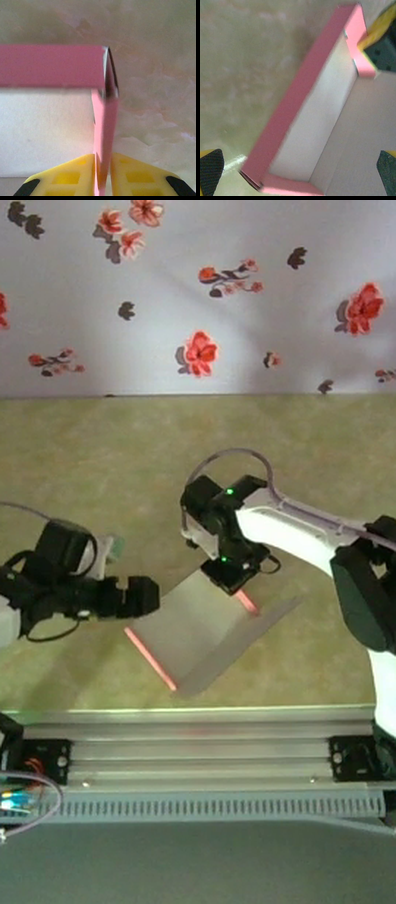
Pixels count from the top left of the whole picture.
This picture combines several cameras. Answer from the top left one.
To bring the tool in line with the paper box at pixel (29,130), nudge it left.
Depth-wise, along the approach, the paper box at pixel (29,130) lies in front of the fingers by 3 centimetres.
